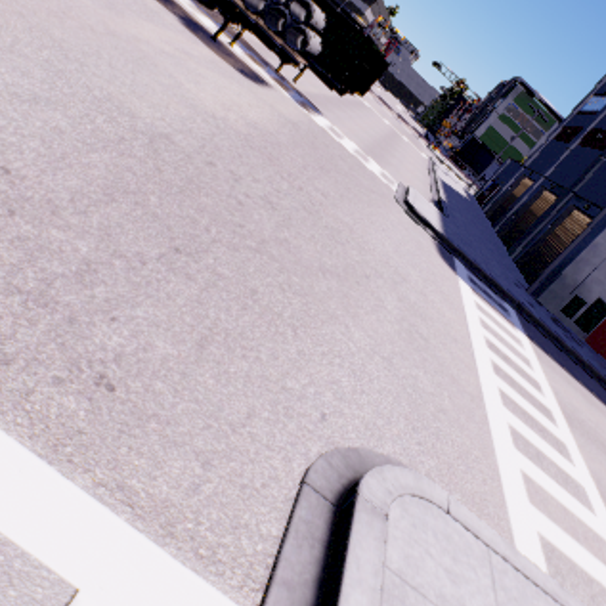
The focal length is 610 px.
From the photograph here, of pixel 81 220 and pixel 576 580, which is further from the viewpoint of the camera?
pixel 576 580

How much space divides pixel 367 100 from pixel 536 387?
52.7m

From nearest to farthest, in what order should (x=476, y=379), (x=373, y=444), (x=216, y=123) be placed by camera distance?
(x=373, y=444) < (x=476, y=379) < (x=216, y=123)

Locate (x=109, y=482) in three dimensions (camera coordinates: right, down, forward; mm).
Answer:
(-1126, 1063, 4231)

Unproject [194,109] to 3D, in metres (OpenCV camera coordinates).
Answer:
(-2.05, -3.83, 12.19)

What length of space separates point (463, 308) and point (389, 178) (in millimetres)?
10839

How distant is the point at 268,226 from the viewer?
9875mm

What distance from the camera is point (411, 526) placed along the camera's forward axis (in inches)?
216

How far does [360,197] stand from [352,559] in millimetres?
13325

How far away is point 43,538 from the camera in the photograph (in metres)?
3.70

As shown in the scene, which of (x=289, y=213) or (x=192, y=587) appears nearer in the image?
(x=192, y=587)

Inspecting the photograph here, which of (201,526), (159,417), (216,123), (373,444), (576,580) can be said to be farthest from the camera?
(216,123)

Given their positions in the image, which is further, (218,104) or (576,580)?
(218,104)

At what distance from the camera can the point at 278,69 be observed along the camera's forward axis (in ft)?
82.8

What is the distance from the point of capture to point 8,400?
422 cm

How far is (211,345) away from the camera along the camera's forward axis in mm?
6165

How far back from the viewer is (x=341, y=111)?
3222cm

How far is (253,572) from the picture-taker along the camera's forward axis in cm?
440

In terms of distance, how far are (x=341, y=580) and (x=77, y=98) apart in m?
7.06

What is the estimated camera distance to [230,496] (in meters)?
4.80

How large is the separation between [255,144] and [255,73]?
30.3 feet

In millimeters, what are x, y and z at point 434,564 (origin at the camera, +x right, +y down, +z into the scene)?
(1137, 2146, 5273)

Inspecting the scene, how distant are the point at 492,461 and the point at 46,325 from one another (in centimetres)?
616
